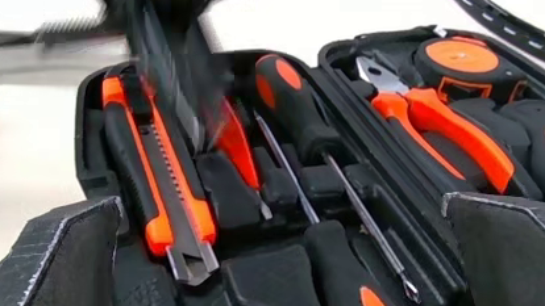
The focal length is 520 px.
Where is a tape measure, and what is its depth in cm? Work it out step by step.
Location: (458, 66)
Edges: (416, 67), (518, 71)
Size in the image = sqrt((518 - 416)^2 + (71 - 67)^2) = 102 px
Physical size: about 6.1 cm
Depth = focal length * physical size / size in the image = 520 * 6.1 / 102 = 31.1 cm
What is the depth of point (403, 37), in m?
0.35
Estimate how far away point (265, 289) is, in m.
0.20
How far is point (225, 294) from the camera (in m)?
0.20
